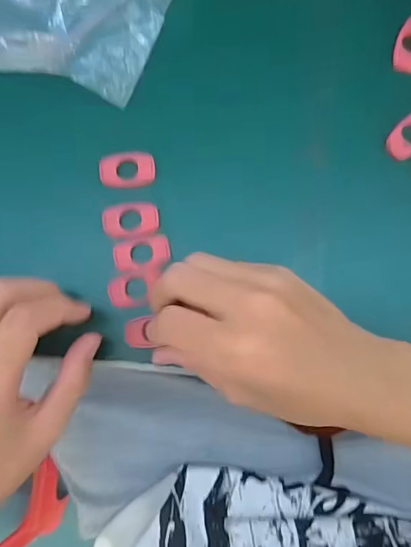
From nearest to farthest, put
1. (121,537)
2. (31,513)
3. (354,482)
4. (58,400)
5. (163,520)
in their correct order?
(58,400) < (163,520) < (121,537) < (354,482) < (31,513)

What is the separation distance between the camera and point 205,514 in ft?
1.189

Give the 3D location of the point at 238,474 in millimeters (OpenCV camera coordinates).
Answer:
(27, 167, 369)

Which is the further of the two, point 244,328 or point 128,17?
point 128,17

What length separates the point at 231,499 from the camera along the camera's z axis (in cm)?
36.6

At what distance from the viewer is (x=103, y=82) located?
0.832 feet

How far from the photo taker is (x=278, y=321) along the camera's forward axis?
0.651 feet

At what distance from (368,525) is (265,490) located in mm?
81

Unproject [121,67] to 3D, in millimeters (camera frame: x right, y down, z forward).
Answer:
(-47, -115, 255)

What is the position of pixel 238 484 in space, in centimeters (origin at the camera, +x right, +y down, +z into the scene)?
(2.8, 17.4, 36.7)

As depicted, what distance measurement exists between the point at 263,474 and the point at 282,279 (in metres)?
0.225

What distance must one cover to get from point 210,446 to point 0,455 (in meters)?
0.236

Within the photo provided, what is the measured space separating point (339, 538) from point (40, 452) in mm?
244

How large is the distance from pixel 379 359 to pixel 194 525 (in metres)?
0.230

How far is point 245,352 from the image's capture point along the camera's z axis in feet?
0.625

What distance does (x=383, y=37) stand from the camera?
0.901ft

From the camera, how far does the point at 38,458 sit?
0.225 metres

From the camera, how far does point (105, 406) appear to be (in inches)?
16.06

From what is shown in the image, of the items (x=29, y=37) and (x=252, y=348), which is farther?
(x=29, y=37)

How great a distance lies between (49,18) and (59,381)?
0.690ft

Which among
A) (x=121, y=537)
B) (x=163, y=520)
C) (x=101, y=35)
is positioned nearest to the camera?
(x=101, y=35)

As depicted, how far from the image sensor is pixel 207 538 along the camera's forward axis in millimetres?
354

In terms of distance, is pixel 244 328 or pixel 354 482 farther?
pixel 354 482
